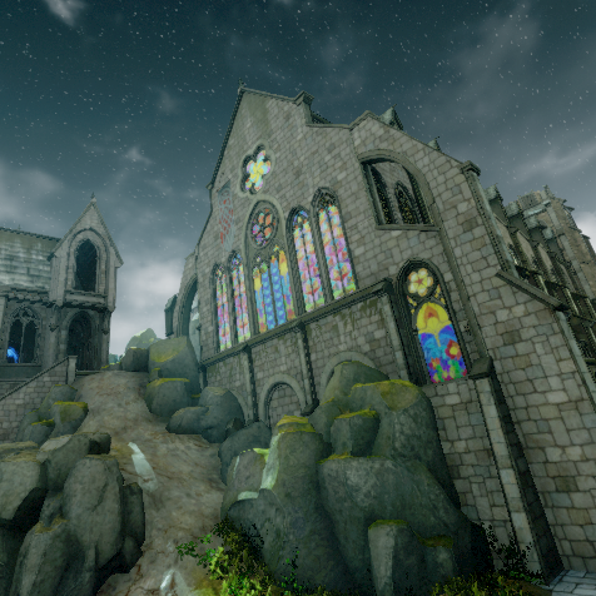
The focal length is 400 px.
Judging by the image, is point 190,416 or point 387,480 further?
point 190,416

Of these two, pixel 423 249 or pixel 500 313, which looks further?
pixel 423 249

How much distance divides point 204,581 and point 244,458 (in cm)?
447

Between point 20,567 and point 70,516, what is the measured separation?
1.88m

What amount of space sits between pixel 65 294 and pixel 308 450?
23.5 meters

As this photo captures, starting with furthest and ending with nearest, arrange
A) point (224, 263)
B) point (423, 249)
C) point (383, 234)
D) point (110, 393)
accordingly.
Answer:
point (224, 263) → point (110, 393) → point (383, 234) → point (423, 249)

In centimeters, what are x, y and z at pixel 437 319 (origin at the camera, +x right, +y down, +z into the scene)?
(700, 98, 2064)

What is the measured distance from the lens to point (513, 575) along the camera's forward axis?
1224 centimetres

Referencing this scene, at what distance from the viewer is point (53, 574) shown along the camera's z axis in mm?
13236

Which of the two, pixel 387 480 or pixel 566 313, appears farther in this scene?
pixel 566 313

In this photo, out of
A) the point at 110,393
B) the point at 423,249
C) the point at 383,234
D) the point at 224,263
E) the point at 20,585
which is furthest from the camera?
the point at 224,263

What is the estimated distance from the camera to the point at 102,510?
14.3m

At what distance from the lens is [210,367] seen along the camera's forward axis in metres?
28.5

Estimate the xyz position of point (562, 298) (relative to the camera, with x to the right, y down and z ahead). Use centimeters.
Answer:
(1888, -14, 2941)

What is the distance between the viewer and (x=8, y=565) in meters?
13.8

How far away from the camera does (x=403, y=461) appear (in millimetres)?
13897

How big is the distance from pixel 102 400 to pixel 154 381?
3146mm

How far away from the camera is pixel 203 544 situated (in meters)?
15.2

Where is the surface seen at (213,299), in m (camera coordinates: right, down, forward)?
(-6.36, -0.01, 29.84)

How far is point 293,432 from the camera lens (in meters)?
16.7

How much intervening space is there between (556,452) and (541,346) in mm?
3336

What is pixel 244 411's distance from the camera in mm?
24913

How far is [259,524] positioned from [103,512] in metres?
5.49
